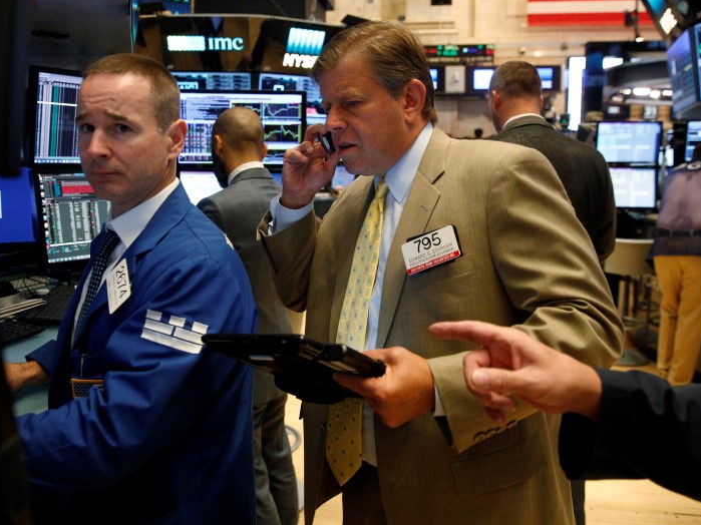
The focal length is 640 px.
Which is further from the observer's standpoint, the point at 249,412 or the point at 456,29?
the point at 456,29

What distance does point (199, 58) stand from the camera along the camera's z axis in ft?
17.0

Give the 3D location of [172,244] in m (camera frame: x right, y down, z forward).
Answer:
(-0.37, -0.04, 1.33)

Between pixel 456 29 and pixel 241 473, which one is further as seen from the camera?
pixel 456 29

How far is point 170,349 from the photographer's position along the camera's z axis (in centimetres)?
121

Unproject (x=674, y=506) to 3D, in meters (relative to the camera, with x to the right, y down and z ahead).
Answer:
(1.65, 1.24, 3.26)

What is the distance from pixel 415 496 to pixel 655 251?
13.7 feet

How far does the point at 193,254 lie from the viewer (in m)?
1.30

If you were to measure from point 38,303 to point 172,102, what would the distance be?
1.20 m

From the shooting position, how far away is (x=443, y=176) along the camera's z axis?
1443mm

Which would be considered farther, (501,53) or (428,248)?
(501,53)

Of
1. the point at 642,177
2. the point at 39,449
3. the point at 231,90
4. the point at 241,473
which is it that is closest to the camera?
the point at 39,449

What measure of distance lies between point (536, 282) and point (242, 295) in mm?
614

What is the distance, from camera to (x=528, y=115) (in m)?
3.16

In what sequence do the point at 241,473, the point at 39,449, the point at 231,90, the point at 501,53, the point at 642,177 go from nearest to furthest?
the point at 39,449
the point at 241,473
the point at 231,90
the point at 642,177
the point at 501,53

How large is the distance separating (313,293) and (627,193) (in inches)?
208

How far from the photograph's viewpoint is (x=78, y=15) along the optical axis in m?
2.55

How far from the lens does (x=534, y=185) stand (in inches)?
52.2

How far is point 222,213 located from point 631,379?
2.05 m

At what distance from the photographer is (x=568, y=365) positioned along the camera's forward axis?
3.05ft

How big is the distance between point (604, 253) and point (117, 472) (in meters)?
2.60

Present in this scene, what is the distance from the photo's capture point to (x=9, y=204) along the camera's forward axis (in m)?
2.67

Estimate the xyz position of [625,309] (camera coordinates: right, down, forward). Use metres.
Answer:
(2.95, 0.50, 6.89)
